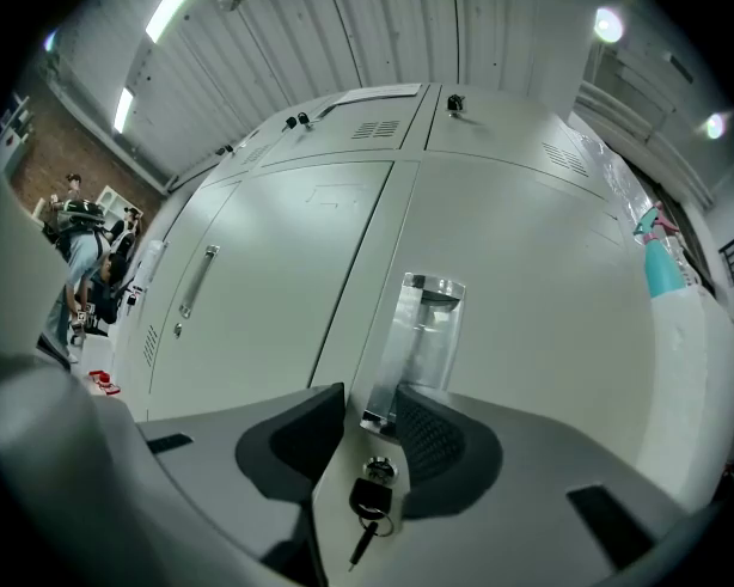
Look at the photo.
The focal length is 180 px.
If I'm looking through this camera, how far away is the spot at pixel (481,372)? 0.100 meters
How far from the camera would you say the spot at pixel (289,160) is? 0.258 meters
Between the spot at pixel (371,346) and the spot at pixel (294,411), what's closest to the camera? the spot at pixel (294,411)
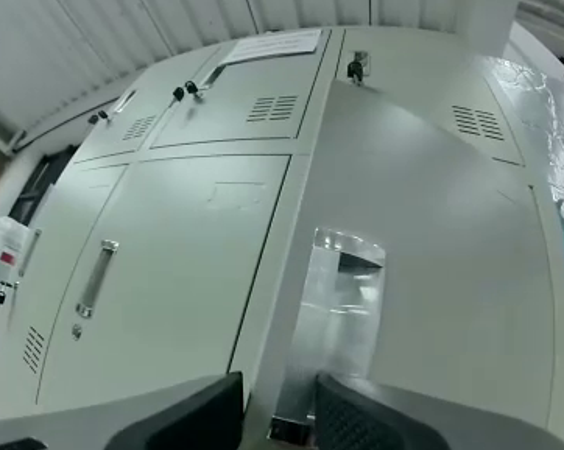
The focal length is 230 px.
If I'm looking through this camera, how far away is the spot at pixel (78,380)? 0.196 meters
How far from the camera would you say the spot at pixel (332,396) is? 0.079 meters
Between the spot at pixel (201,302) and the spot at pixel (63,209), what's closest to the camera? the spot at pixel (201,302)
